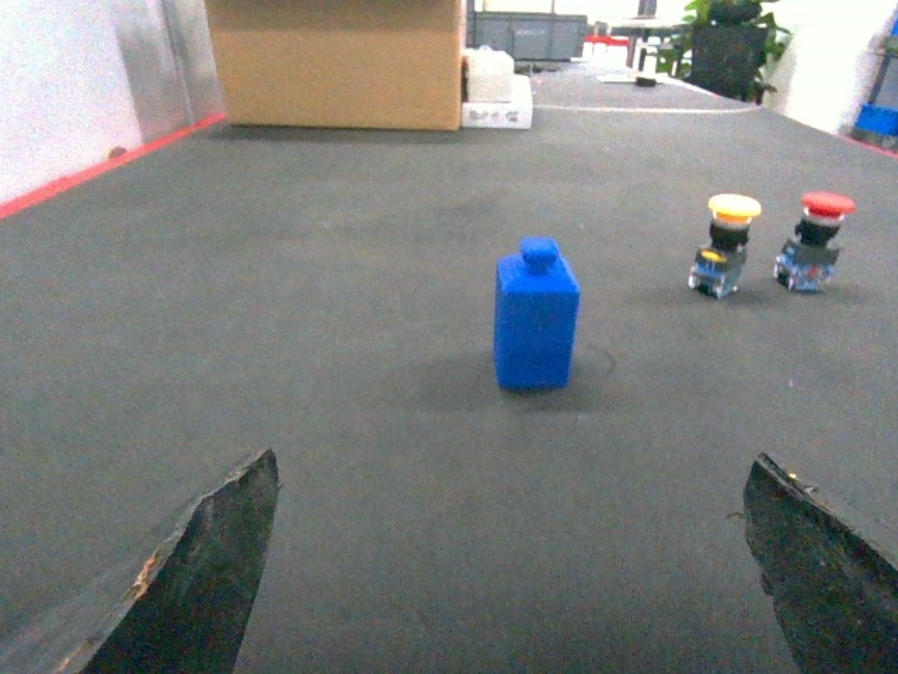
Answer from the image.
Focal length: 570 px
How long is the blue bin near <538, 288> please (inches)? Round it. I make the blue bin near <538, 288> about 4 in.
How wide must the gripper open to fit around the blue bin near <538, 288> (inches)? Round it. Close to 2 in.
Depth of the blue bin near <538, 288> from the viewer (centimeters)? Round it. Somewhere near 34 cm.
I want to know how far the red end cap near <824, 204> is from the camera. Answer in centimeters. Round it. It's about 46 cm away.
